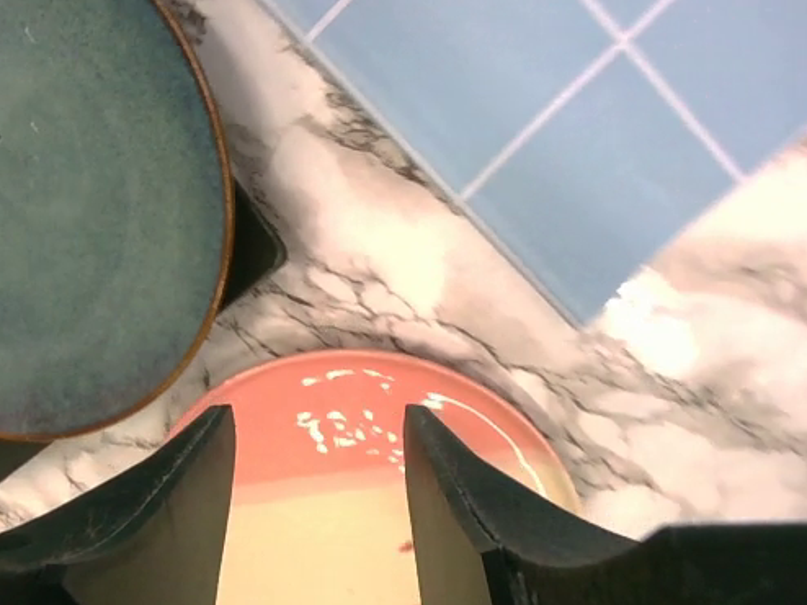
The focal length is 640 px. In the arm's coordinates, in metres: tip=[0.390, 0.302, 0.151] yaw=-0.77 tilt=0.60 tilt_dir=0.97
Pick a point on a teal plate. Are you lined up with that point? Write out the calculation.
Teal plate: pixel (25, 280)
Where the gripper would land, going straight down: (365, 298)
Gap right in the image ≈ -0.142 m
Gap up in the image ≈ 0.010 m
Image right, in the arm's axes = (cos(yaw), sin(yaw)) = (cos(-0.77), sin(-0.77)) = (0.718, -0.696)
Image up, in the arm's axes = (-sin(yaw), cos(yaw)) = (0.696, 0.718)
Move = gap right × image right + gap up × image up = -0.142 × (0.718, -0.696) + 0.010 × (0.696, 0.718) = (-0.095, 0.106) m
Goal = tip + move = (0.390, 0.302) + (-0.095, 0.106) = (0.295, 0.408) m
Length of the move = √((-0.095)² + 0.106²) = 0.142 m
Lined up (within 0.02 m)? 0.142 ≥ 0.02, so no
